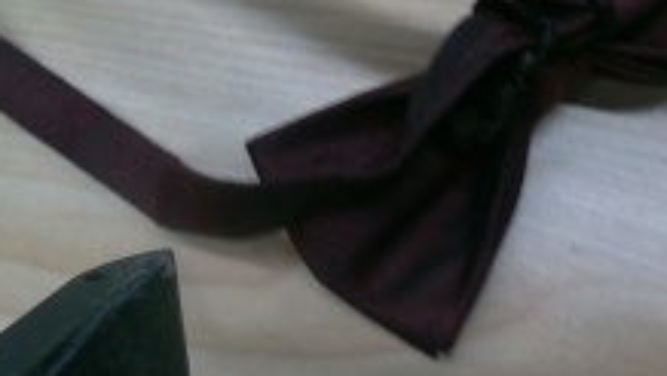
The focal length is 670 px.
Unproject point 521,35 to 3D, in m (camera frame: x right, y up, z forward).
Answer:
(0.035, 0.028, 0.121)

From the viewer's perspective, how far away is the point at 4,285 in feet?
0.53

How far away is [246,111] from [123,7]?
40mm

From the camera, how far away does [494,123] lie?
124mm

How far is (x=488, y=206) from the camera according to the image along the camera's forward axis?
0.13 metres

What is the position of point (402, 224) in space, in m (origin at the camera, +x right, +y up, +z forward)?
(0.015, -0.008, 0.139)

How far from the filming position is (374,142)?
0.14 m

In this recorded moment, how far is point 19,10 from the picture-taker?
0.17 metres

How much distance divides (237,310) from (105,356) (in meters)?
0.07

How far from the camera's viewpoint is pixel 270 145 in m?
0.15

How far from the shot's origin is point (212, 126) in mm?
158

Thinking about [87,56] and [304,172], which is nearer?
[304,172]

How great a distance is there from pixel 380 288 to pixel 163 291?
0.190 ft

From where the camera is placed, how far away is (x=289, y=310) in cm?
14.6

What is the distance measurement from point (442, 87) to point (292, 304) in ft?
0.19

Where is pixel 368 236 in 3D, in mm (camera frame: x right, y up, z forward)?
(8, -10, 139)

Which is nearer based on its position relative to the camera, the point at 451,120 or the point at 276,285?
the point at 451,120

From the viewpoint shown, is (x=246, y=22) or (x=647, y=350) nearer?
(x=647, y=350)

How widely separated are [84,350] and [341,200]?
7.4 cm

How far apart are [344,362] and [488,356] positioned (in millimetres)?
31

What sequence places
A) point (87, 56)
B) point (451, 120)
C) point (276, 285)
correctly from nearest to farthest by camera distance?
point (451, 120), point (276, 285), point (87, 56)

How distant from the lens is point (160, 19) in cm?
16.6

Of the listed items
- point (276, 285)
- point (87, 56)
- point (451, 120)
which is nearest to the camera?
point (451, 120)
